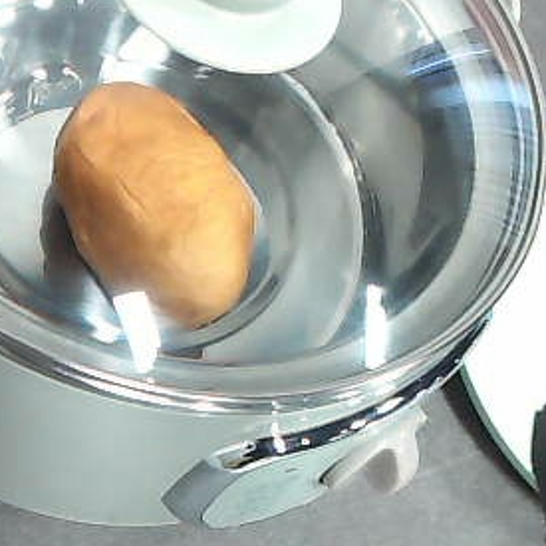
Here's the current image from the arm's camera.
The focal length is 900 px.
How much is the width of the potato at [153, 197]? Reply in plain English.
8.5 centimetres wide.

